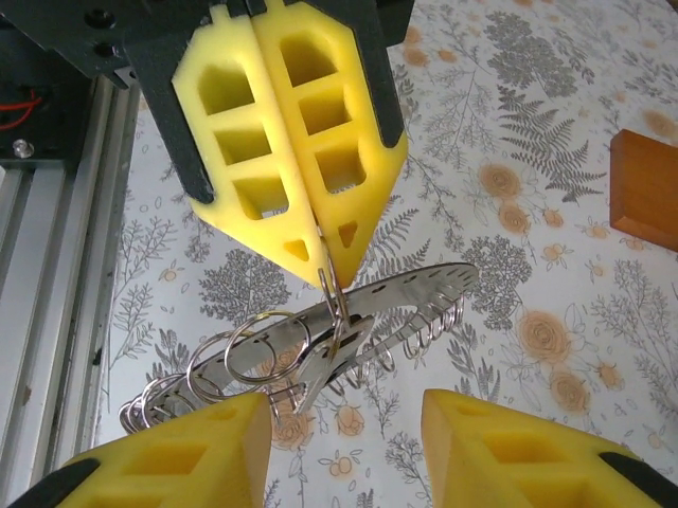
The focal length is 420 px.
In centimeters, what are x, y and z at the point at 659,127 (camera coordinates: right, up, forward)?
(35.5, 14.1, 45.7)

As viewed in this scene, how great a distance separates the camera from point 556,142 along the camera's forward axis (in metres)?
0.419

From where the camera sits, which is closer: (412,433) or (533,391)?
(412,433)

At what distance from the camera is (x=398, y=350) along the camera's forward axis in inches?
11.44

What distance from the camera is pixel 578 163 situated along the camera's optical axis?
40.9cm

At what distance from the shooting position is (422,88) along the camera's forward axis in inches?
16.87

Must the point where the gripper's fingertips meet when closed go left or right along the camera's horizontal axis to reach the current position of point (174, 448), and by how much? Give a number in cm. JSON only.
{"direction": "left", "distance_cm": 3.0}

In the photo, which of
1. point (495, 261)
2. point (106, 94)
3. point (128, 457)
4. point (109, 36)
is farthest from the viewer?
point (106, 94)

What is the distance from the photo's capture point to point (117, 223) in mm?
310

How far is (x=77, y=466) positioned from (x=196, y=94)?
71 mm

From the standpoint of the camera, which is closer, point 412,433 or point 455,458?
point 455,458

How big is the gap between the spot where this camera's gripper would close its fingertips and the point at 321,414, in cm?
18.3

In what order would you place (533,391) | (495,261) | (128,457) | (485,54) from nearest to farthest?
1. (128,457)
2. (533,391)
3. (495,261)
4. (485,54)

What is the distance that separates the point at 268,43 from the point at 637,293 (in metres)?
0.378

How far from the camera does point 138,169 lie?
1.083 feet

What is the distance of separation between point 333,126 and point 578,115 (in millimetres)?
450

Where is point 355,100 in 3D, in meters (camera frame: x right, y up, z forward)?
(0.003, 0.033, 0.090)

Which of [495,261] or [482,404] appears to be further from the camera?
[495,261]

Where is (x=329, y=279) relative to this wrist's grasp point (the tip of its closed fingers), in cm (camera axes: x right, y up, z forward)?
(-0.4, 2.9, 0.4)

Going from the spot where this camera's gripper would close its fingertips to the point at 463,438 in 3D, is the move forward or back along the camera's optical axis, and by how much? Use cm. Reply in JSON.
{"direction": "back", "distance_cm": 2.5}

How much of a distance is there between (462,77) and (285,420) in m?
0.388

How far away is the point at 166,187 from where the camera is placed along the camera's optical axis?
32.6 centimetres

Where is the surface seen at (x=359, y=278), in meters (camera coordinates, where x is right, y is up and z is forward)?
(0.013, -0.019, 0.313)

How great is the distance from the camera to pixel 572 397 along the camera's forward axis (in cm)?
29.3

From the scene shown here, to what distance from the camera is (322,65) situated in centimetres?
9.3

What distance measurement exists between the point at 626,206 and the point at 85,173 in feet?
1.513

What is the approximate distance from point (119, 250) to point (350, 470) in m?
0.218
